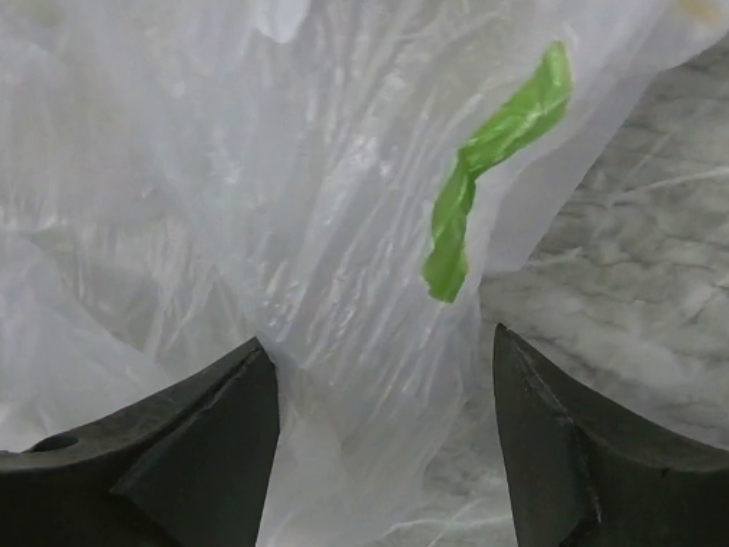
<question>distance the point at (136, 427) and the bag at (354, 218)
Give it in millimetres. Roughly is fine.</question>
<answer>107 millimetres</answer>
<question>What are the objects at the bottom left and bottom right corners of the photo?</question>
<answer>They appear to be the two fingers of a gripper.</answer>
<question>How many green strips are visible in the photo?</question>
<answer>There is one green strip visible.</answer>
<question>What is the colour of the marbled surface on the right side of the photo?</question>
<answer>The marbled surface is grey.</answer>
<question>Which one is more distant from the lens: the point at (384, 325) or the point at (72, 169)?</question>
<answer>The point at (72, 169)</answer>
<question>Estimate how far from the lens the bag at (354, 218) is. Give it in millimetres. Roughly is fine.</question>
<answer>180 millimetres</answer>
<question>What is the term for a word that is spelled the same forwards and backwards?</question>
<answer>Such a word is called a palindrome.</answer>
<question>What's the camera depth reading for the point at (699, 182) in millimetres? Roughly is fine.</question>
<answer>156 millimetres</answer>
